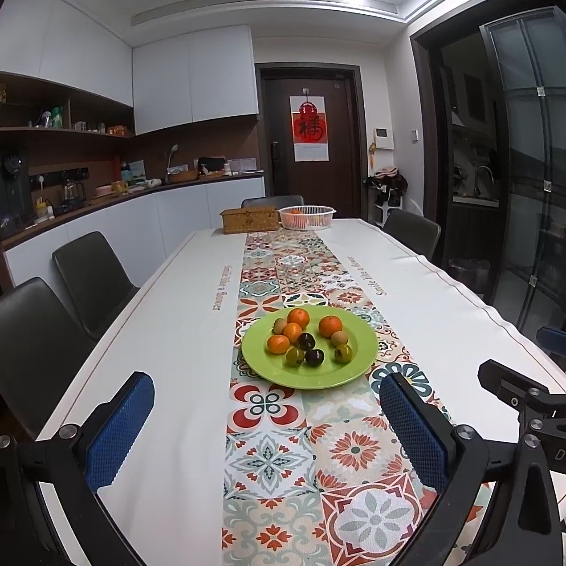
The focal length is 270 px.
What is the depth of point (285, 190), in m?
2.52
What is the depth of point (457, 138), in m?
1.99
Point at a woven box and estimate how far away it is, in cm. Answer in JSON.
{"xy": [251, 220], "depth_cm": 121.8}
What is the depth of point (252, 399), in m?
0.36
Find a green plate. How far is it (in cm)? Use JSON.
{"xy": [355, 364], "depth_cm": 38.4}
